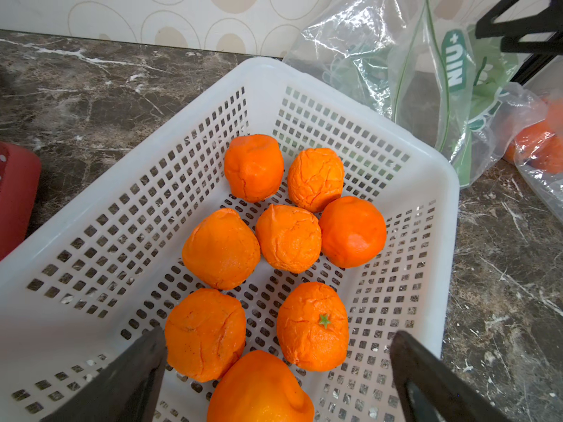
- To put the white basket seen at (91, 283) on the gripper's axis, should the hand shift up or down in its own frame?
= down
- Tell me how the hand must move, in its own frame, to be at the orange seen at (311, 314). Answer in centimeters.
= right by 3.1; down by 7.7; forward by 8.0
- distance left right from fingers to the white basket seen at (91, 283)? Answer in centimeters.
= left by 14.6
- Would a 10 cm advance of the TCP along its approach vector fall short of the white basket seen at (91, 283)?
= no
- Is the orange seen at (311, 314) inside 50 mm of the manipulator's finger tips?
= no
